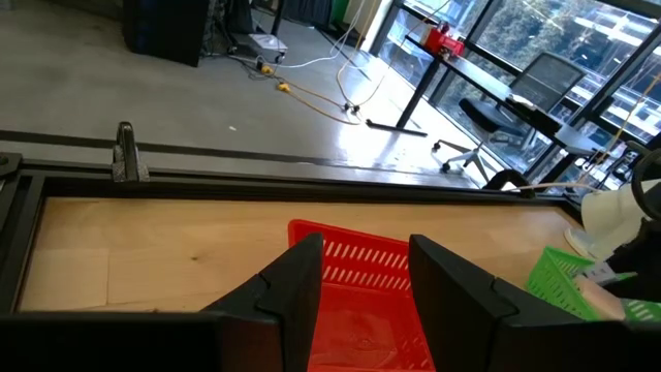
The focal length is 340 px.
Query: How far must the end effector travel sideways and vertically to aim directly at the green basket located at (549, 284), in metres? Return JSON. Positive means right and down.
Result: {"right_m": 0.236, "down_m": 0.176}
Query: The red basket located at (368, 330) within 0.34 m of the fingers' ends? Return JSON.
Result: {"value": true}
Query: Distance of the green basket located at (549, 284) from the lens, in metres? Return JSON.
Result: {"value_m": 0.378}
